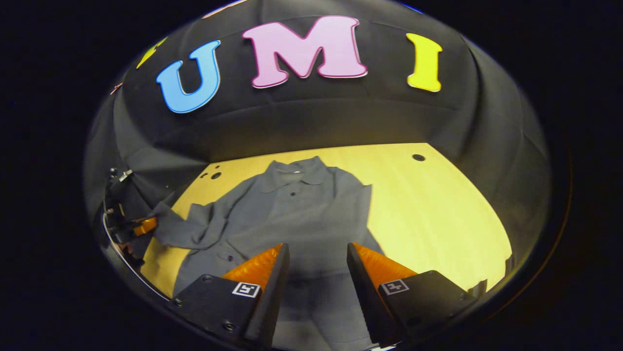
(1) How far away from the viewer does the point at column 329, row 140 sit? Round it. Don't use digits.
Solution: Sixty-one centimetres.
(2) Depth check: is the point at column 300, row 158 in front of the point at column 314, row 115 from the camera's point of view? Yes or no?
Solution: No.
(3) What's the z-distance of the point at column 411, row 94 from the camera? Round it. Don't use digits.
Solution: Forty centimetres.
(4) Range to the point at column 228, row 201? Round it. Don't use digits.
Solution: Forty-four centimetres.
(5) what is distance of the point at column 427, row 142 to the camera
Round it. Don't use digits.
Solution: Fifty-eight centimetres.
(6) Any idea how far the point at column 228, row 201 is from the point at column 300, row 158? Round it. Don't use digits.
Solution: Thirty-three centimetres.
